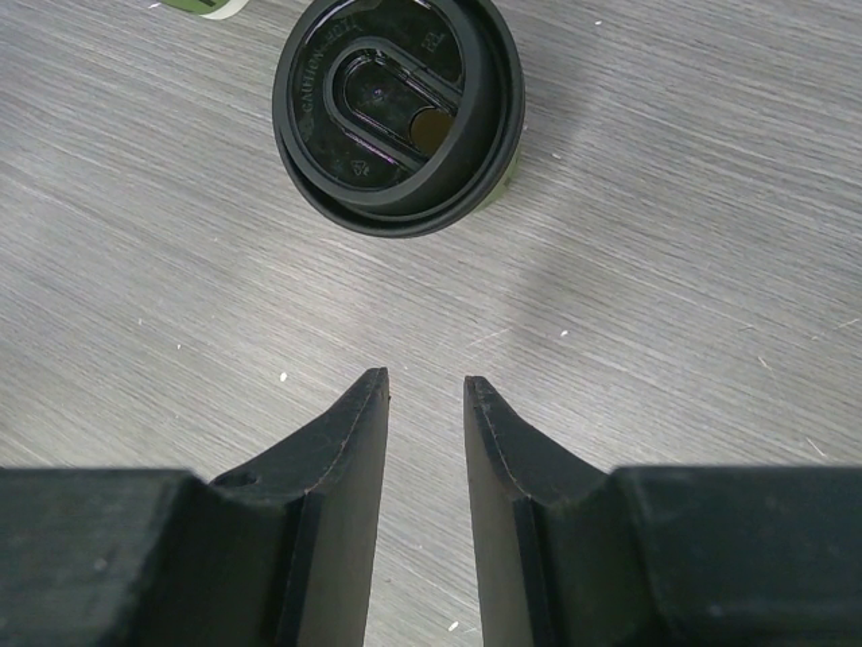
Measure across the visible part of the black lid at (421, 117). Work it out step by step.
Physical span: about 8.2 cm
Opposite edges: (274, 117), (521, 117)
Span in pixels = 521 - 274 = 247 px
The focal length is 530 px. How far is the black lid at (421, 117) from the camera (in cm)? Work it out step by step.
Distance from the camera = focal length * physical span / span in pixels = 530 * 8.2 / 247 = 17.6 cm
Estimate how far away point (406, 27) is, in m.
0.16
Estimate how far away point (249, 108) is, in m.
0.31
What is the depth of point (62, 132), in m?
0.35
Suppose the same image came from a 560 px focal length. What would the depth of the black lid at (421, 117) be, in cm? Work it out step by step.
Distance from the camera = focal length * physical span / span in pixels = 560 * 8.2 / 247 = 18.6 cm
